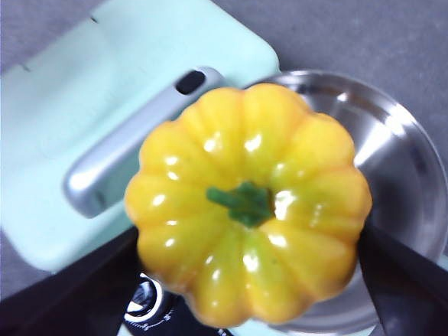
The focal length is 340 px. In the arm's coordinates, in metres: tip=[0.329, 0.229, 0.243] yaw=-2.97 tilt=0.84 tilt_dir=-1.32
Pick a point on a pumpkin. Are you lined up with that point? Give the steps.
Pumpkin: pixel (248, 202)
Where the gripper would land if it went straight down: (253, 234)
Gap right in the picture ≈ 0.001 m
Gap up in the picture ≈ 0.003 m
Picture right, in the arm's axes = (cos(yaw), sin(yaw)) = (cos(-2.97), sin(-2.97)) = (-0.985, -0.171)
Picture up, in the arm's axes = (-sin(yaw), cos(yaw)) = (0.171, -0.985)
Move = gap right · picture right + gap up · picture up = 0.001 · (-0.985, -0.171) + 0.003 · (0.171, -0.985) = (0.000, -0.003) m
New position = tip + move = (0.329, 0.229) + (0.000, -0.003) = (0.329, 0.226) m
Length of the move = √(0.000² + (-0.003)²) = 0.003 m
Lined up (within 0.02 m)? 0.003 < 0.02, so yes
